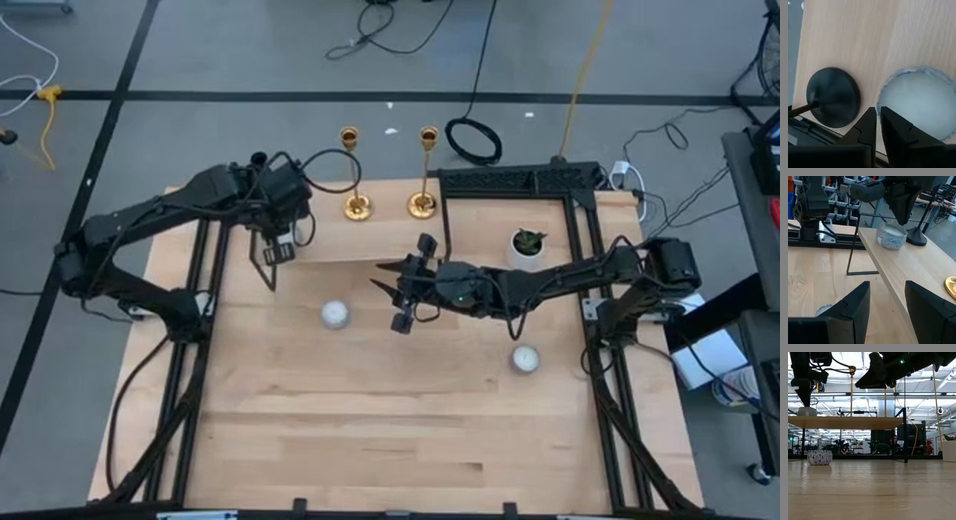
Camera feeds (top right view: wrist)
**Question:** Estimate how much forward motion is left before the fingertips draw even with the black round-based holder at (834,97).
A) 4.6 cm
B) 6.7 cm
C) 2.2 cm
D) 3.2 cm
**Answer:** A

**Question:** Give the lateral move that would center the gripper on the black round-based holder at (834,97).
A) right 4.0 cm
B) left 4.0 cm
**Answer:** B

